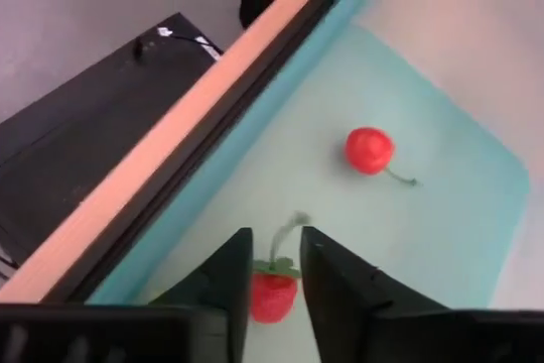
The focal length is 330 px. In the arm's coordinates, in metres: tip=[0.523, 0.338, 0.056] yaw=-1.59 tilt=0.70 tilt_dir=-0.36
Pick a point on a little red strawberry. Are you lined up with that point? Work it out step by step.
Little red strawberry: pixel (269, 295)
Going straight down, the gripper lands at: (242, 255)
Gap right in the image ≈ 0.009 m
Gap up in the image ≈ -0.018 m
Image right, in the arm's axes = (cos(yaw), sin(yaw)) = (cos(-1.59), sin(-1.59)) = (-0.019, -1.000)
Image up, in the arm's axes = (-sin(yaw), cos(yaw)) = (1.000, -0.019)
Move = gap right * image right + gap up * image up = 0.009 * (-0.019, -1.000) + (-0.018) * (1.000, -0.019) = (-0.018, -0.009) m
Goal = tip + move = (0.523, 0.338) + (-0.018, -0.009) = (0.505, 0.329) m
Length of the move = sqrt((-0.018)^2 + (-0.009)^2) = 0.02012 m
Lined up (within 0.02 m)? 0.02012 >= 0.02, so no
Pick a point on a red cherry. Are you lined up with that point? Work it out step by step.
Red cherry: pixel (369, 149)
Going straight down, the gripper lands at: (242, 255)
Gap right in the image ≈ 0.063 m
Gap up in the image ≈ 0.054 m
Image right, in the arm's axes = (cos(yaw), sin(yaw)) = (cos(-1.59), sin(-1.59)) = (-0.019, -1.000)
Image up, in the arm's axes = (-sin(yaw), cos(yaw)) = (1.000, -0.019)
Move = gap right * image right + gap up * image up = 0.063 * (-0.019, -1.000) + 0.054 * (1.000, -0.019) = (0.053, -0.064) m
Goal = tip + move = (0.523, 0.338) + (0.053, -0.064) = (0.576, 0.274) m
Length of the move = sqrt(0.053^2 + (-0.064)^2) = 0.083 m
Lined up (within 0.02 m)? 0.083 >= 0.02, so no
